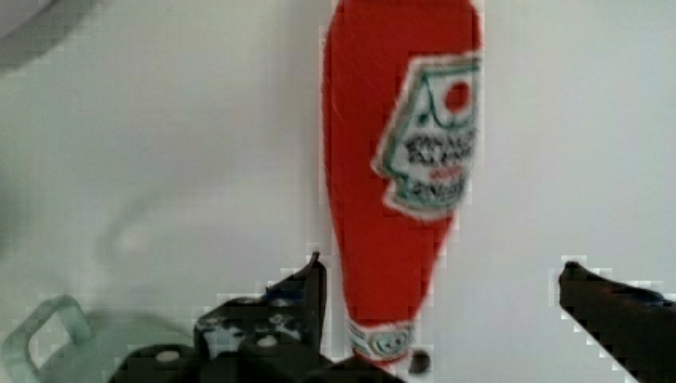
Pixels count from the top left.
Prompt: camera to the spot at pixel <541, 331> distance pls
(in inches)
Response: 8.7

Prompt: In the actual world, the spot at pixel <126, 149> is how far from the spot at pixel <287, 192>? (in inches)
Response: 3.0

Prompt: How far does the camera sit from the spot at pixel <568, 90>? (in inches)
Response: 8.4

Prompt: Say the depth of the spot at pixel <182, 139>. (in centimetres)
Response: 23.2

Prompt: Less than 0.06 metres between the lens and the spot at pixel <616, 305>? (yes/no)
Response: no

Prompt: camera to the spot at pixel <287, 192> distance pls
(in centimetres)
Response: 23.6

